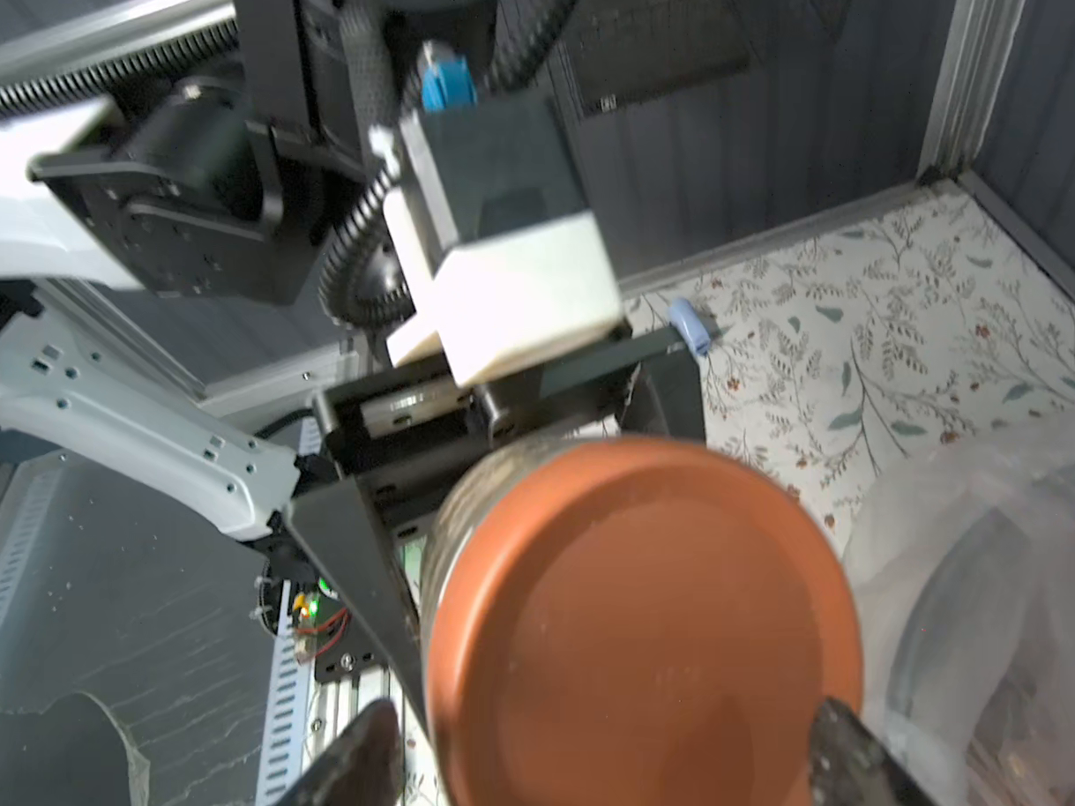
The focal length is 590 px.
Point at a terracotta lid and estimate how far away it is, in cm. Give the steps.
Position in the image: (645, 635)
Opposite edges: (427, 685), (862, 685)
Span in pixels = 862 - 427 = 435 px
Physical span ≈ 7.7 cm
Depth = focal length * physical span / span in pixels = 590 * 7.7 / 435 = 10.4 cm
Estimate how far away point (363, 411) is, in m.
0.171
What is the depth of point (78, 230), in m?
0.208
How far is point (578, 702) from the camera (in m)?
0.096
